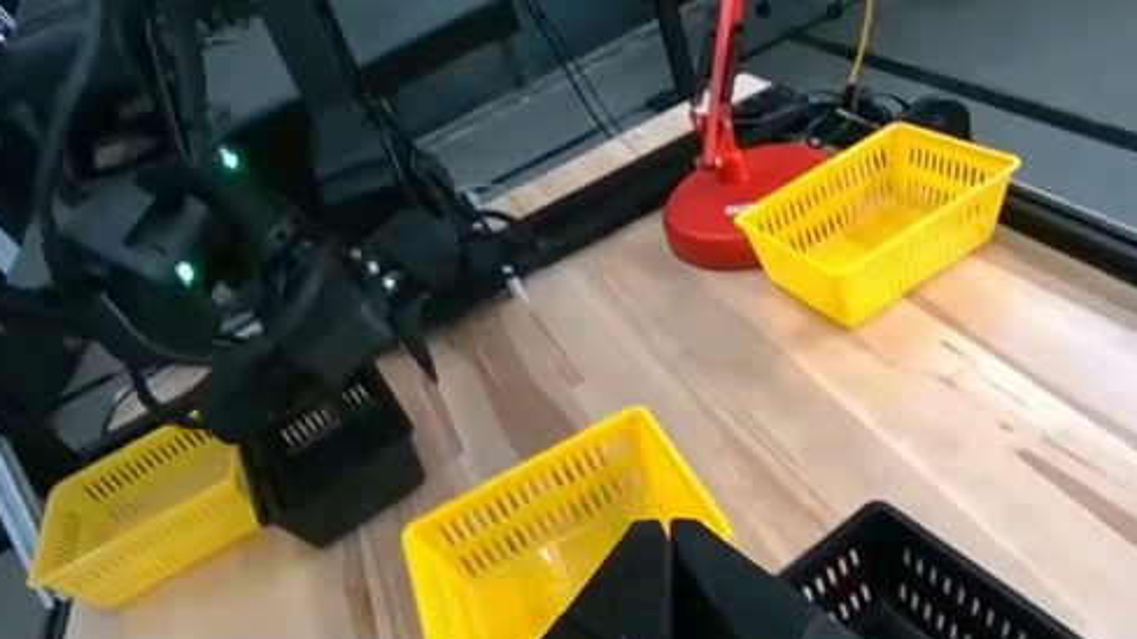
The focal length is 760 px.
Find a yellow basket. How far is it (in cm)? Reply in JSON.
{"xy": [888, 213], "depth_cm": 58.5}
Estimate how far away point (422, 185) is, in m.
0.60
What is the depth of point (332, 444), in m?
0.59
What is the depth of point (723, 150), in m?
0.62
